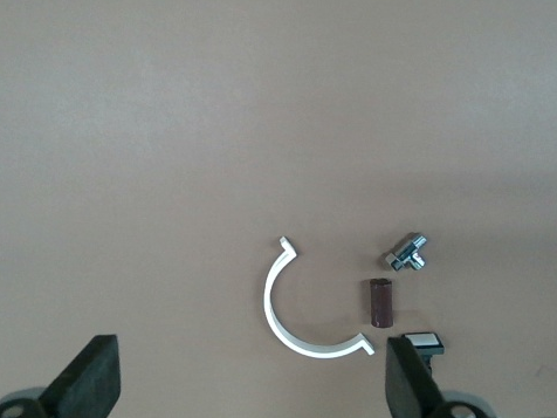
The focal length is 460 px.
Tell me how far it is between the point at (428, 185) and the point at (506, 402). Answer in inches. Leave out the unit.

13.3

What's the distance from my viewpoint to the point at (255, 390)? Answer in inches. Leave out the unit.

26.0

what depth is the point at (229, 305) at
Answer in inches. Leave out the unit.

25.2

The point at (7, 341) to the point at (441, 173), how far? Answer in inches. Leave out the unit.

25.8

